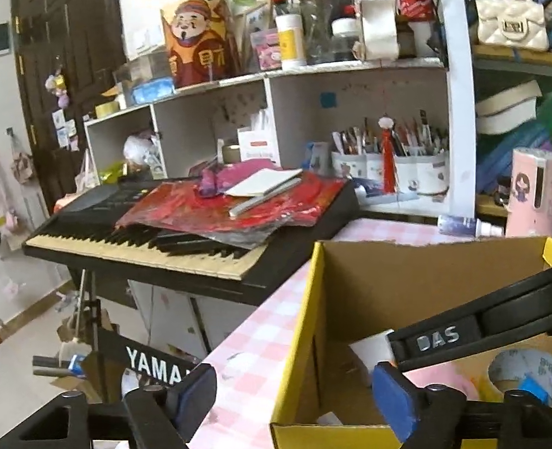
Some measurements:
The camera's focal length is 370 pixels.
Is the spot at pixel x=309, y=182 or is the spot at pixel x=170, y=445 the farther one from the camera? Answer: the spot at pixel x=309, y=182
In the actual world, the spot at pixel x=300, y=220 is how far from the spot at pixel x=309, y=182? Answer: 15.8 cm
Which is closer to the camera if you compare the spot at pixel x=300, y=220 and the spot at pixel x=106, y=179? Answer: the spot at pixel x=300, y=220
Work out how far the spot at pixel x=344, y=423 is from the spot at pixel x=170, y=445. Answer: 25.4 cm
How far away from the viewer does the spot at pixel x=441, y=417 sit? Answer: 7.4 cm
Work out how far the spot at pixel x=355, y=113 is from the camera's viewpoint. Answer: 94.4 cm
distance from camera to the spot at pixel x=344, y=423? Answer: 27.5 cm
